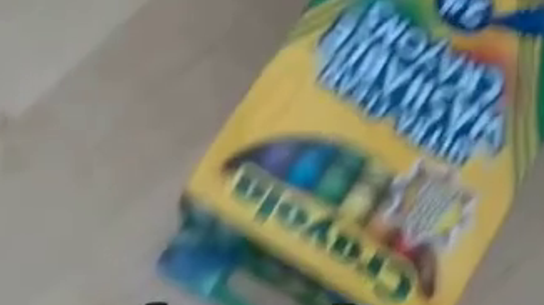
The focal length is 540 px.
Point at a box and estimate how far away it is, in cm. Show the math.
Pixel: (396, 142)
Opposite edges: (254, 84), (500, 224)
Span in pixels = √((500 - 254)² + (224 - 84)²) = 283 px
True span ≈ 7.4 cm
Distance = focal length × true span / span in pixels = 540 × 7.4 / 283 = 14.1 cm
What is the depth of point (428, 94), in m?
0.14
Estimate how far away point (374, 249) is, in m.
0.14
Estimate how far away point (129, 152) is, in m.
0.17
